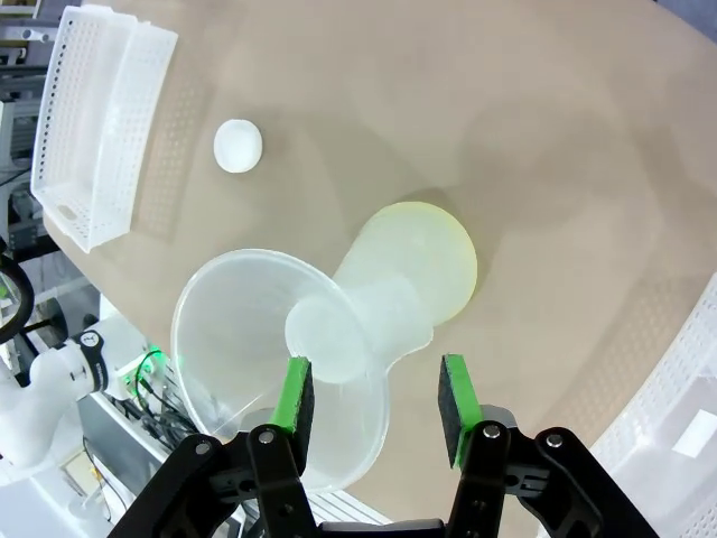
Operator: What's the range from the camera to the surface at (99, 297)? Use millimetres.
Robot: 2036
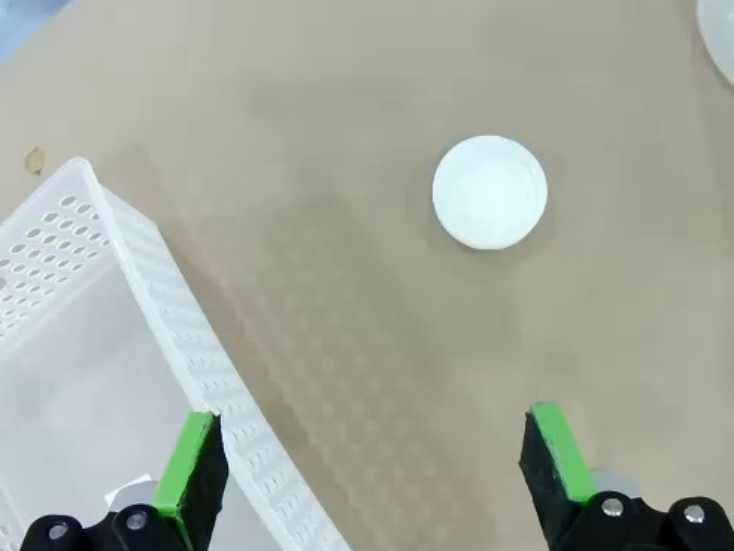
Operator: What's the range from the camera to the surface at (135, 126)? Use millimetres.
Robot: 283
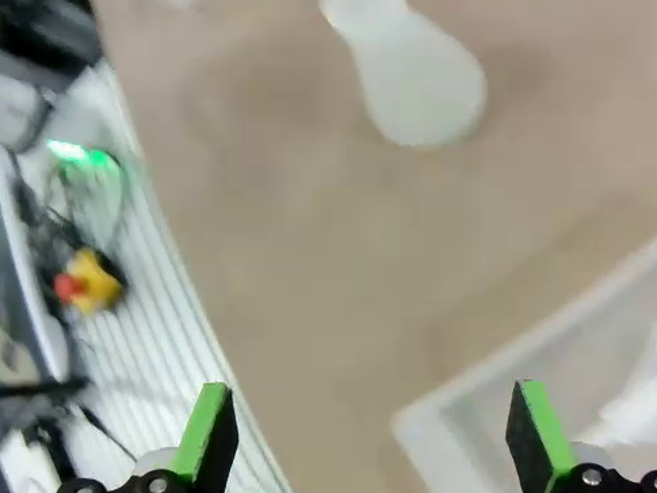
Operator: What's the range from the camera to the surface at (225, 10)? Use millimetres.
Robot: 541
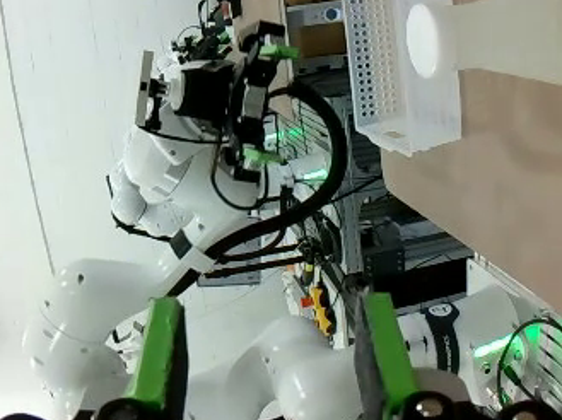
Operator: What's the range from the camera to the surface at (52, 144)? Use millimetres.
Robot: 4585
